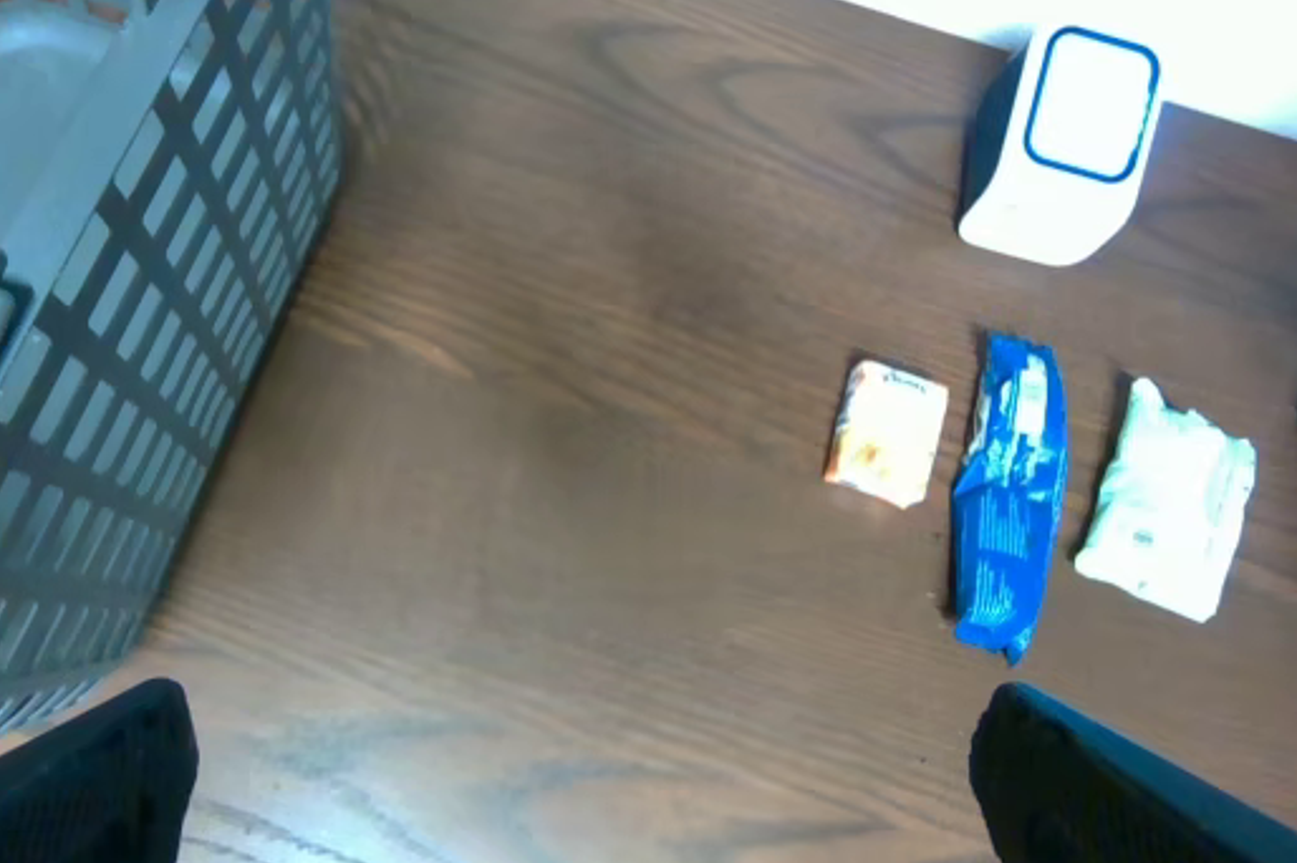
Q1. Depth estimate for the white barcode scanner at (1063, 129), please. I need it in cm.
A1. 48.4 cm

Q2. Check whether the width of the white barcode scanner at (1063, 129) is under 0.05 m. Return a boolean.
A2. False

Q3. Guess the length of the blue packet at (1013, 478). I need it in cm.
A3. 18.4 cm

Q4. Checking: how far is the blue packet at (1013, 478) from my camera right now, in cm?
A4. 47.2 cm

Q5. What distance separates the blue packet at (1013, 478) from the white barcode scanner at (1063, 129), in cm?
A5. 21.1 cm

